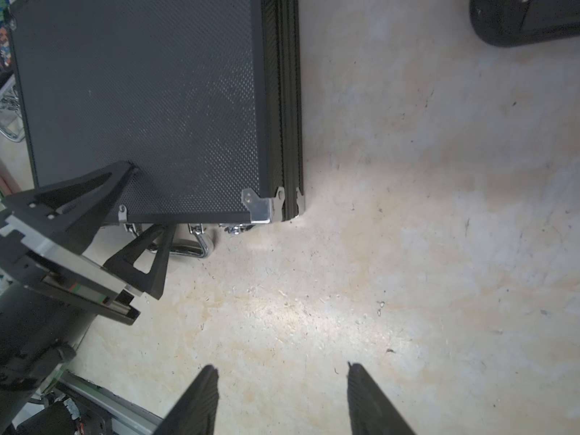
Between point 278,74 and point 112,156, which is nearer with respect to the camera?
point 278,74

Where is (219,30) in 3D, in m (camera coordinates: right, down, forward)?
(-0.044, -0.109, 0.154)

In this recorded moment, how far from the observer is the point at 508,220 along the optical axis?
6.09 inches

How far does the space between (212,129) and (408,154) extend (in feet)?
0.445

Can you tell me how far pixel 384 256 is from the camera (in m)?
0.187

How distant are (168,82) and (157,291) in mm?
164

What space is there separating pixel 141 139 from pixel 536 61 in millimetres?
262

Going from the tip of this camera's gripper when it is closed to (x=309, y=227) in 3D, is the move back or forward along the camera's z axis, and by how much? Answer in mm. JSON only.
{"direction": "forward", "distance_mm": 115}

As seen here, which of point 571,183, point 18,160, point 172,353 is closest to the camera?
point 571,183

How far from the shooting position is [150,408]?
0.337 meters

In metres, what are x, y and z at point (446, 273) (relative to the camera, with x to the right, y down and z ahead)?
(0.109, 0.037, 0.172)

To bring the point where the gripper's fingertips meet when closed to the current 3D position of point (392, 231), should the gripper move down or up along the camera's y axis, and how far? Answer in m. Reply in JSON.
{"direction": "up", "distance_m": 0.043}

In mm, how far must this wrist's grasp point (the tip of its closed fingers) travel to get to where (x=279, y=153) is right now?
117

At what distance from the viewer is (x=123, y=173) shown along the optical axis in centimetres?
18.4

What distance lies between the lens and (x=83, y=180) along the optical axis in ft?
0.594

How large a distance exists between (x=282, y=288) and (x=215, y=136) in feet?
0.442

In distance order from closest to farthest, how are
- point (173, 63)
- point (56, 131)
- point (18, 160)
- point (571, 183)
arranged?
1. point (571, 183)
2. point (173, 63)
3. point (56, 131)
4. point (18, 160)

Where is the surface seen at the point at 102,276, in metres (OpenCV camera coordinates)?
(-0.133, 0.039, 0.169)

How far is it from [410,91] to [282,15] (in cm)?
9.8

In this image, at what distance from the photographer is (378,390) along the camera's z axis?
7.6cm

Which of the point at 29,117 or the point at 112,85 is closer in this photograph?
the point at 112,85

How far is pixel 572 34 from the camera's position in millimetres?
125

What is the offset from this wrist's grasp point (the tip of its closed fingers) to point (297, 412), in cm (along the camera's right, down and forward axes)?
(0.8, 12.7, 14.3)

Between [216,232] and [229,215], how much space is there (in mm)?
88

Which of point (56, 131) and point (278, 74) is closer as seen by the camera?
point (278, 74)

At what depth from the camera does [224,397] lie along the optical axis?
0.899ft

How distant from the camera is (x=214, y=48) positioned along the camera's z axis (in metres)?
0.157
